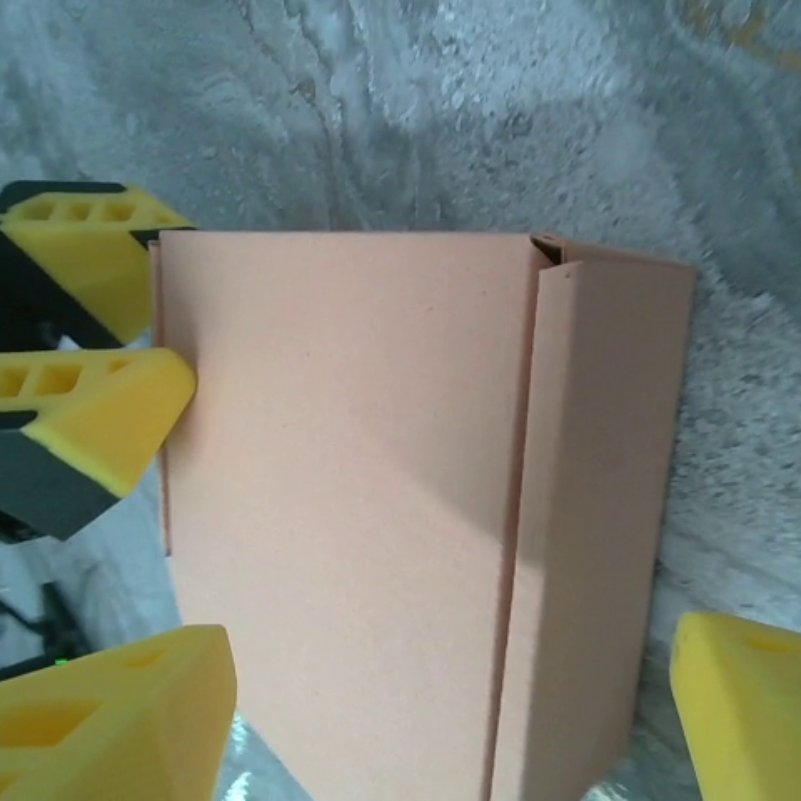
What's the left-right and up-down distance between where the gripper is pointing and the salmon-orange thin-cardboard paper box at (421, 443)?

Move the gripper 0.5 centimetres left and 1.8 centimetres up.

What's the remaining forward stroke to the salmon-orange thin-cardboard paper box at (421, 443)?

I'd say 2.9 centimetres.

